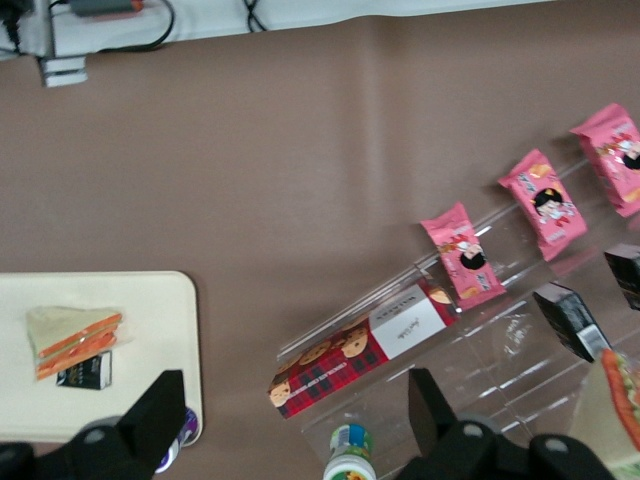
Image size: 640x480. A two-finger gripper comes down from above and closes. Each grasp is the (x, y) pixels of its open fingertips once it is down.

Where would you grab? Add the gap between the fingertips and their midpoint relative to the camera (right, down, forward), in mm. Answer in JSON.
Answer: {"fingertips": [[507, 222], [570, 193]], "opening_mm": 83, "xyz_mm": [267, -40, 477]}

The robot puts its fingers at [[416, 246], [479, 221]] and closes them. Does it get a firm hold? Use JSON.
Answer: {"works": true}

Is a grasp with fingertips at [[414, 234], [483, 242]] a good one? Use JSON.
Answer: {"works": true}

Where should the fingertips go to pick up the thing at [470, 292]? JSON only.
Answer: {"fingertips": [[424, 249], [482, 238]]}

